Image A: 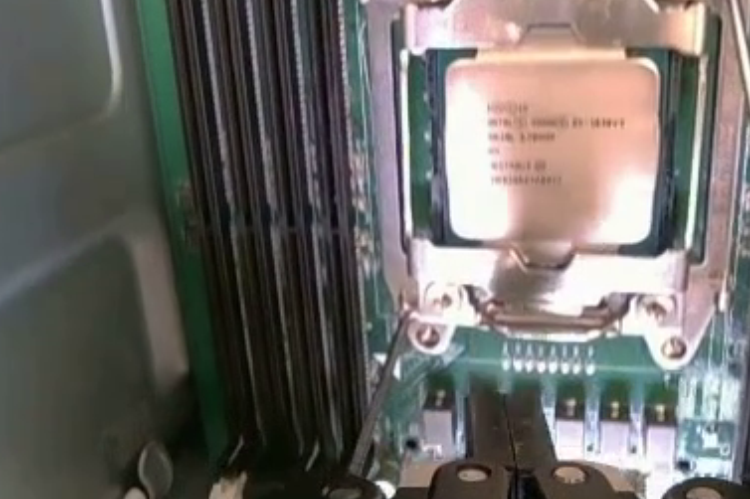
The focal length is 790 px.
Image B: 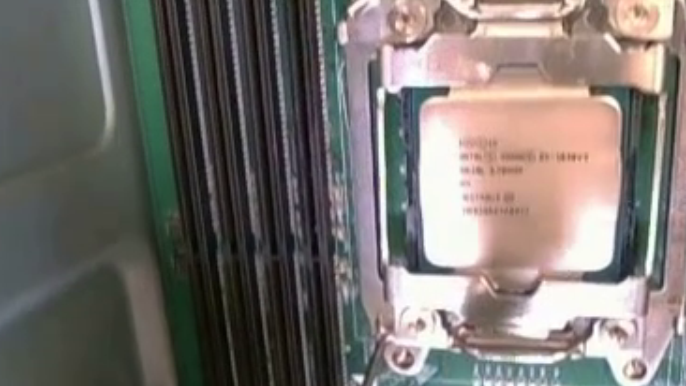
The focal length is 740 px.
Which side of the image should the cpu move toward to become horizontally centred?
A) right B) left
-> B
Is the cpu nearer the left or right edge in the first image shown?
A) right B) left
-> A
